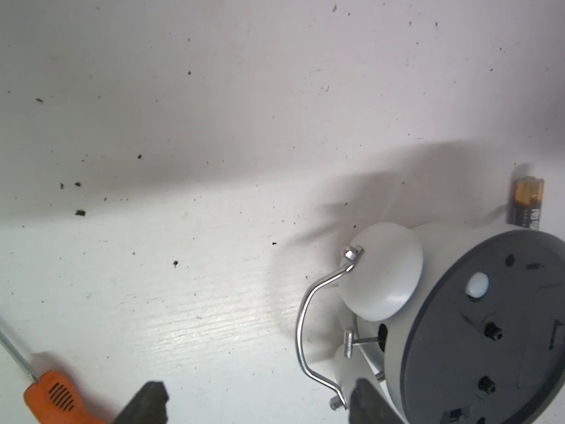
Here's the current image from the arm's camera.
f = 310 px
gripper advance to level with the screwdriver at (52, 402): 3 centimetres
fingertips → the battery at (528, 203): 21 centimetres
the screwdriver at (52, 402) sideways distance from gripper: 10 centimetres to the left
